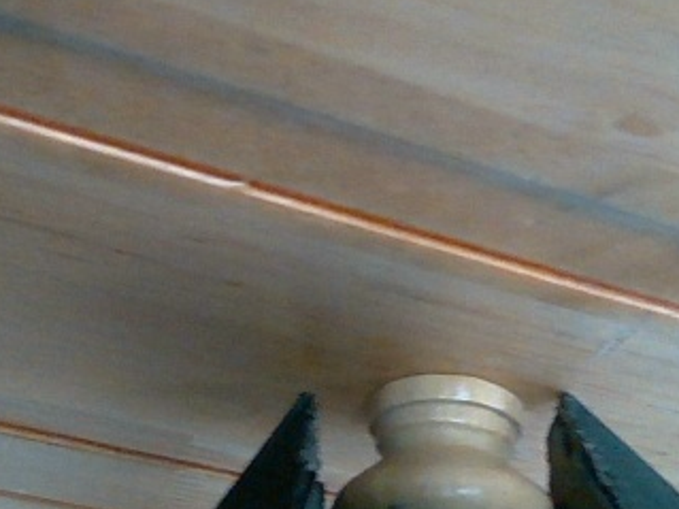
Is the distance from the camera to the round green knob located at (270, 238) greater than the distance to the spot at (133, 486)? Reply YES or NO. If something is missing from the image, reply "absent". absent
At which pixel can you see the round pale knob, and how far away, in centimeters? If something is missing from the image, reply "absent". (448, 507), 8.5 cm
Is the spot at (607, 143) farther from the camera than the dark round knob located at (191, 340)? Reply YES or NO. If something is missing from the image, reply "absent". absent
